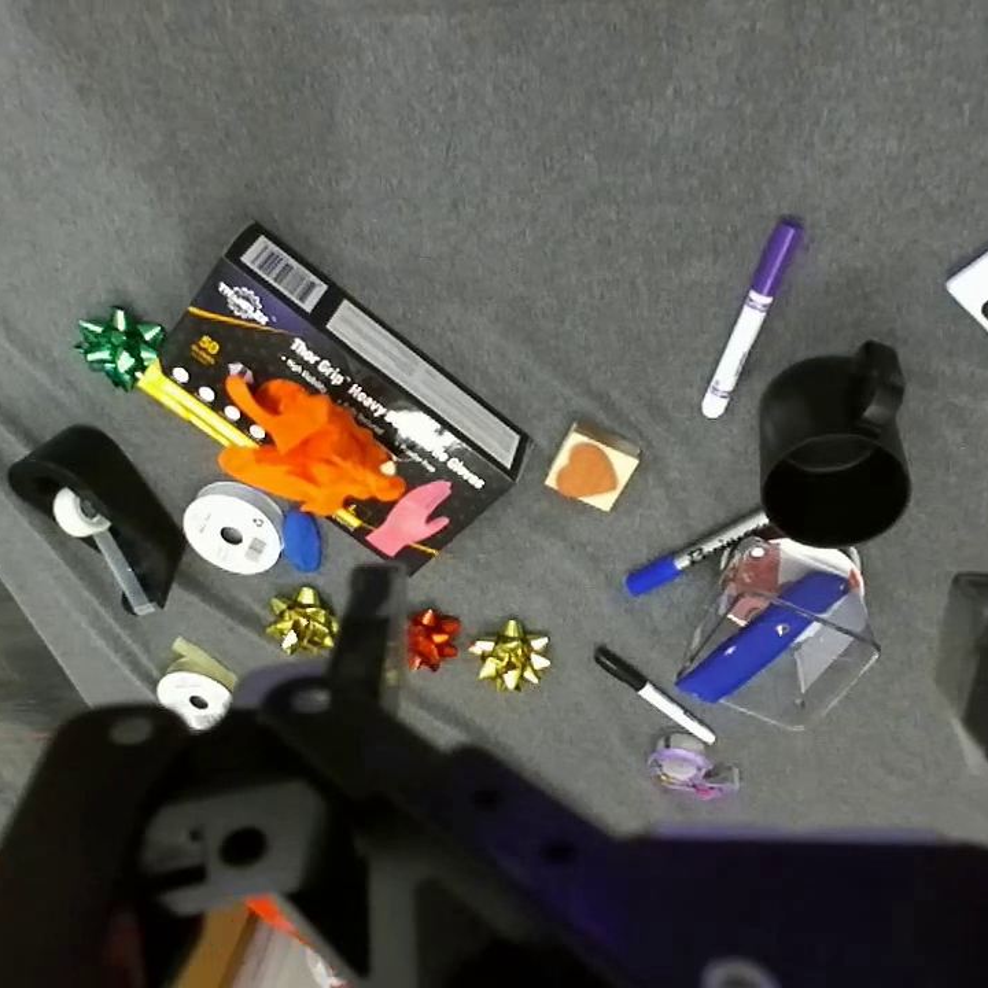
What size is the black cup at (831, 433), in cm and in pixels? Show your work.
True size ≈ 12.0 cm
Edge pixels: (826, 356), (839, 546)
Size in the image = √((839 − 826)² + (546 − 356)²) = 190 px
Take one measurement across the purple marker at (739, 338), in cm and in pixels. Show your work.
True size ≈ 14.5 cm
Edge pixels: (705, 416), (794, 218)
Size in the image = √((794 − 705)² + (416 − 218)²) = 217 px
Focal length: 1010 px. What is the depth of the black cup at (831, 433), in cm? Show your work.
Depth = focal length × true size ÷ size in the image = 1010 × 12.0 ÷ 190 = 63.8 cm
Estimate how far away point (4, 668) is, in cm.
240.9
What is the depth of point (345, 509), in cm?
74.0
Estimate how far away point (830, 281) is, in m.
0.62
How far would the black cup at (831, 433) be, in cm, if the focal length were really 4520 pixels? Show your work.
Depth = focal length × true size ÷ size in the image = 4520 × 12.0 ÷ 190 = 285.5 cm
